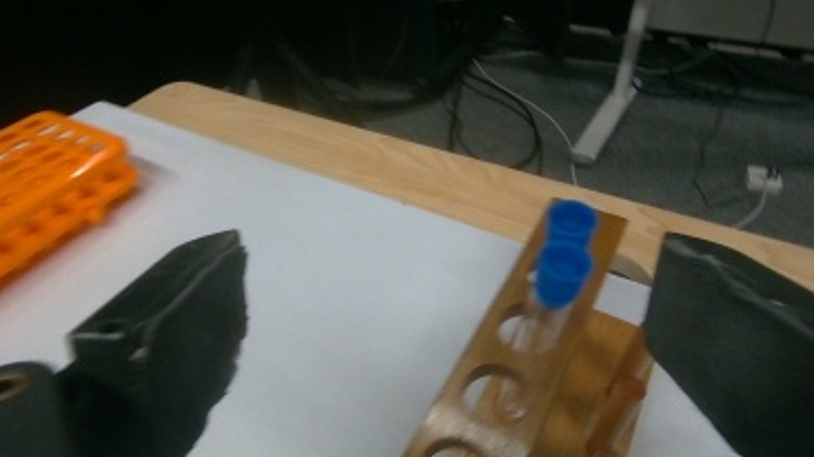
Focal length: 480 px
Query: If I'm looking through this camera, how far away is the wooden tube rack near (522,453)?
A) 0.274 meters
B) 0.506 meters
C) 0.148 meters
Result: C
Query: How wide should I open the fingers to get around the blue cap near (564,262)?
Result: 0.015 meters.
